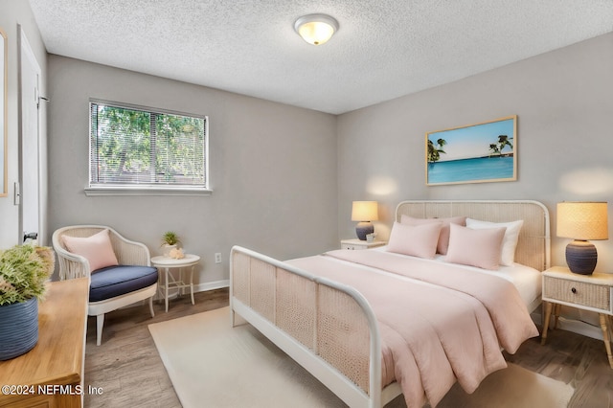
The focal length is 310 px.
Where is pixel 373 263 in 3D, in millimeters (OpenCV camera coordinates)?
(585, 527, 2697)

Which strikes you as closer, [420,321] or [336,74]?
[420,321]

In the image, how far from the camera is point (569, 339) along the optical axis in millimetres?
2564

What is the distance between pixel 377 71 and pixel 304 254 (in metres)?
2.72

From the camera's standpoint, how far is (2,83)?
1.43 meters

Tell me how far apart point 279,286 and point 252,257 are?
46 cm

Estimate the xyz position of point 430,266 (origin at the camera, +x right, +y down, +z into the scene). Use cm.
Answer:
(104, 53, 258)

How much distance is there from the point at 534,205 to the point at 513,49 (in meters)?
1.44

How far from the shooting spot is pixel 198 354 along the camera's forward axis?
2.30m

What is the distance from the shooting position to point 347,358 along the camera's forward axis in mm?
1489

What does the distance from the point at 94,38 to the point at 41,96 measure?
648mm

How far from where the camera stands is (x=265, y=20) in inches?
91.6

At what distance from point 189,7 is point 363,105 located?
284 centimetres

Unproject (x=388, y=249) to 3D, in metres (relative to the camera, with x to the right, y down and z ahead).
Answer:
(0.89, 0.49, 3.31)

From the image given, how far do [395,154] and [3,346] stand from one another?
4.02 m

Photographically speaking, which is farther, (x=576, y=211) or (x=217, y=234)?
(x=217, y=234)

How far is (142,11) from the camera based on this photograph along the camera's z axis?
7.32ft

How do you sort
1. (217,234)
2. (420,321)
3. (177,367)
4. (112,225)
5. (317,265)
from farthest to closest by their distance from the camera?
1. (217,234)
2. (112,225)
3. (317,265)
4. (177,367)
5. (420,321)

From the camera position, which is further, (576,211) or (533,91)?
(533,91)

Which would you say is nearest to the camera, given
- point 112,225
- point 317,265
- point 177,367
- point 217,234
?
point 177,367

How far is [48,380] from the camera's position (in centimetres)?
73

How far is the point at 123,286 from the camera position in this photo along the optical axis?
254 centimetres

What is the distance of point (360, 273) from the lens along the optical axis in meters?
2.43
